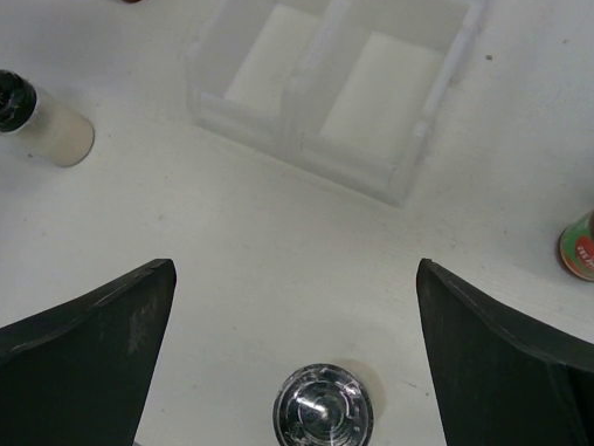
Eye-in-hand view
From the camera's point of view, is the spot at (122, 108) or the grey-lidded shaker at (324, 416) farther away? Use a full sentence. Ranking the grey-lidded shaker at (324, 416) and the spot at (122, 108) by depth, the farther comes out as the spot at (122, 108).
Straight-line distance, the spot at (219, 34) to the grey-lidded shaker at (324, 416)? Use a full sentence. distance from the spot at (219, 34) to the grey-lidded shaker at (324, 416) is roughly 366 mm
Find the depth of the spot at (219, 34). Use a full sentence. The camera sees the spot at (219, 34) at a depth of 456 mm.
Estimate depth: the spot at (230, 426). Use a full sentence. The picture puts the spot at (230, 426) at a depth of 420 mm.
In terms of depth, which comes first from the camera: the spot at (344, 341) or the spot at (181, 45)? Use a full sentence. Of the spot at (344, 341) and the spot at (181, 45), nearest the camera position is the spot at (344, 341).
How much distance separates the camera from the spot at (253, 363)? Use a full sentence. The distance between the lens and the spot at (253, 363) is 429 mm.
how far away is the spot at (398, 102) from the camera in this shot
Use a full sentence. Measured from the camera, the spot at (398, 102) is 460 mm away.
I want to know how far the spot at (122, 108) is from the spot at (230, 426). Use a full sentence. The Euclidean distance from the spot at (122, 108) to the spot at (230, 426) measures 371 mm.
